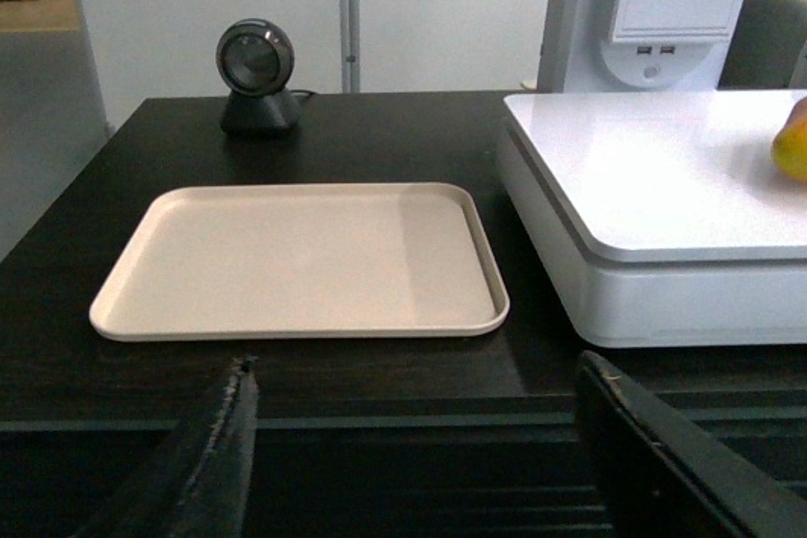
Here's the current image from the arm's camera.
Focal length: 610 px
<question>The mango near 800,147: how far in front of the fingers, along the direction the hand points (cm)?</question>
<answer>Close to 28.9 centimeters.</answer>
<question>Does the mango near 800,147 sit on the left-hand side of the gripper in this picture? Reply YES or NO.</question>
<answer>NO</answer>
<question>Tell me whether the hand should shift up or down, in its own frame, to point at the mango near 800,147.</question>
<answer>It's down in the gripper's frame.</answer>
